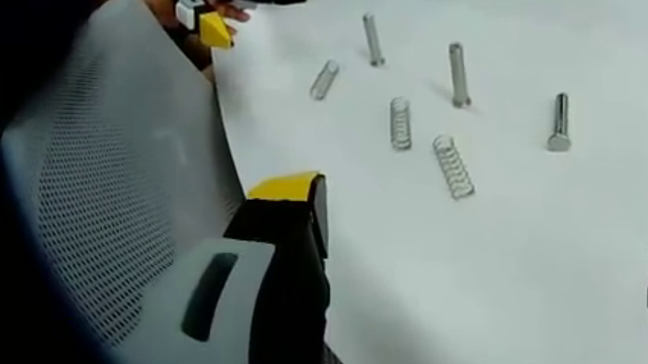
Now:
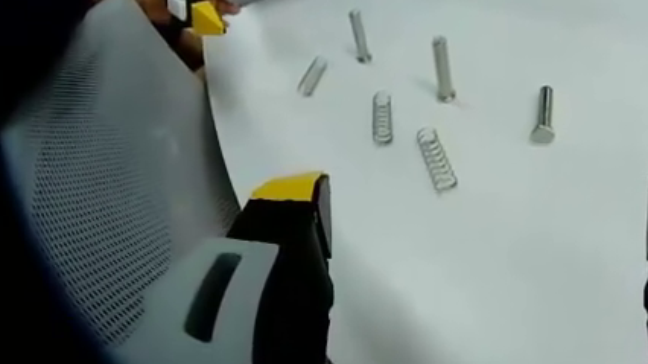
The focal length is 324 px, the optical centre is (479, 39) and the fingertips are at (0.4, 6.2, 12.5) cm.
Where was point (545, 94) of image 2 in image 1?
[561, 101]
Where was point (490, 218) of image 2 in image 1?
[506, 226]
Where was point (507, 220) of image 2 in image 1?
[522, 227]
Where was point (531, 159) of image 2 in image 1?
[546, 166]
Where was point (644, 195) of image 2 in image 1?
out of view
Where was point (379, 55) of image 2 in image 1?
[392, 59]
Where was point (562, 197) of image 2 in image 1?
[576, 204]
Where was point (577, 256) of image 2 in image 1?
[588, 263]
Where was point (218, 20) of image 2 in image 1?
[226, 32]
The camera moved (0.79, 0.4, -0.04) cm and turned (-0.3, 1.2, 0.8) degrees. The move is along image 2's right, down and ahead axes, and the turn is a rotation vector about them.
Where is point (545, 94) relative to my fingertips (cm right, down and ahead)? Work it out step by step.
In image 1: (561, 101)
Lens distortion: small
Corrected for the turn = (561, 101) rotated by (0.3, -1.2, -0.8) degrees = (555, 98)
Disparity in x = 555 - 545 = 10 px
Pixels from centre = 555 - 479 = 76 px
Depth = (focal length * move right - pixels from centre * move ahead) / disparity = (324 * 0.79 - 76 * (-0.04)) / 10 = (255.96 - (-3.04)) / 10 = 259 / 10 = 25.9 cm
Right of the camera ≈ 5.4 cm
Down from the camera ≈ 4.5 cm
Offset = (right, down, depth) - fingertips = (5.4, 4.5, 25.9) - (0.4, 6.2, 12.5) = (5.0, -1.7, 13.4) cm
Would the fingertips close on that exact spot? no
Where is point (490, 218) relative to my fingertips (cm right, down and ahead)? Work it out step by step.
In image 1: (506, 226)
Lens distortion: too large to triangulate
Depth by eye ≈ 17.4 cm
Right of the camera ≈ 0.7 cm
Down from the camera ≈ 10.8 cm
Offset = (right, down, depth) - fingertips = (0.7, 10.8, 17.4) - (0.4, 6.2, 12.5) = (0.3, 4.6, 4.9) cm
Would the fingertips close on that exact spot? no
